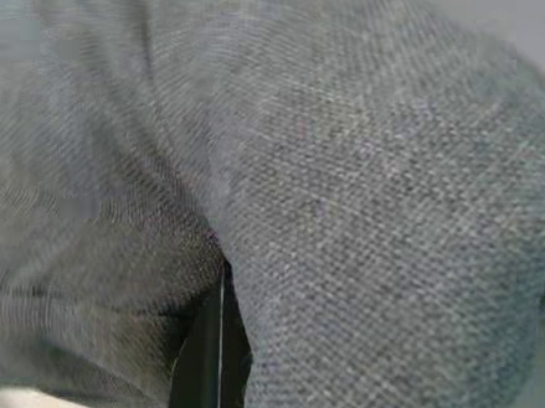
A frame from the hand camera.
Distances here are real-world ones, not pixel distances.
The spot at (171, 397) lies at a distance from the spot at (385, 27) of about 6.2 cm.
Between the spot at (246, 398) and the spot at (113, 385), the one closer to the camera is the spot at (246, 398).
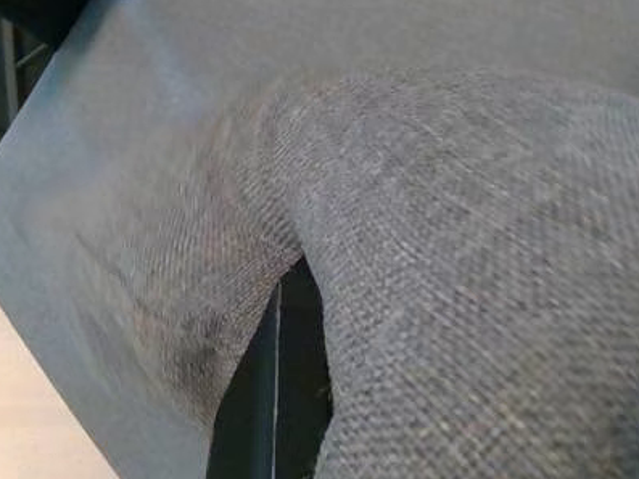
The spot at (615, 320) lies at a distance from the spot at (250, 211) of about 7.1 cm.
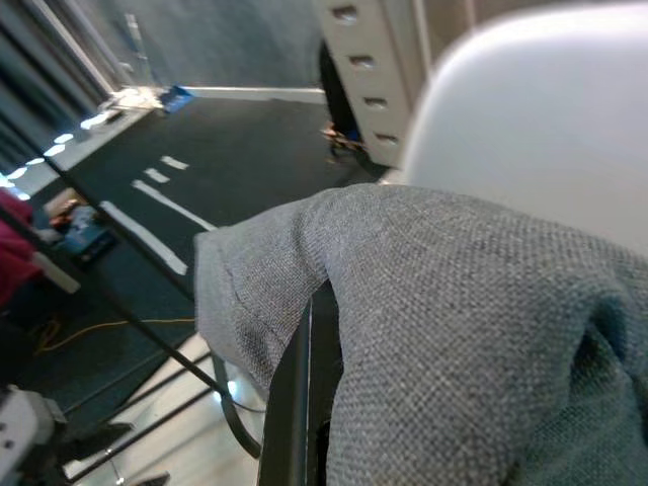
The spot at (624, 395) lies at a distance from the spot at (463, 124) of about 28.0 cm.
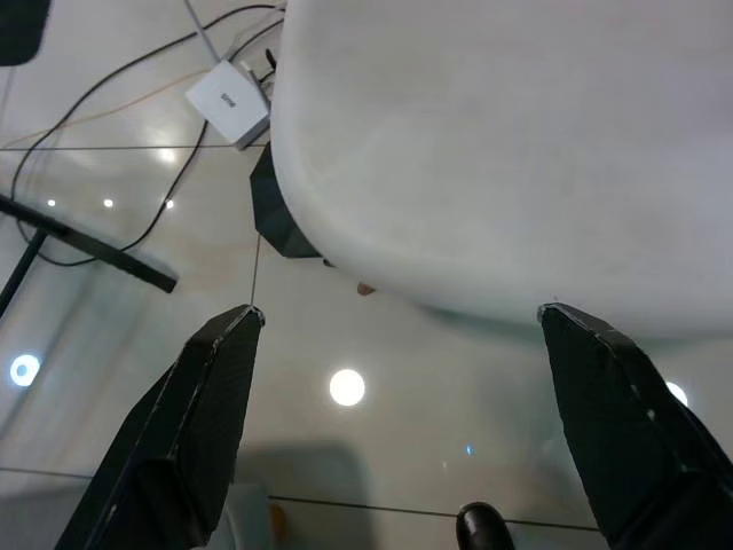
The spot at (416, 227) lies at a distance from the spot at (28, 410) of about 83.4 cm.
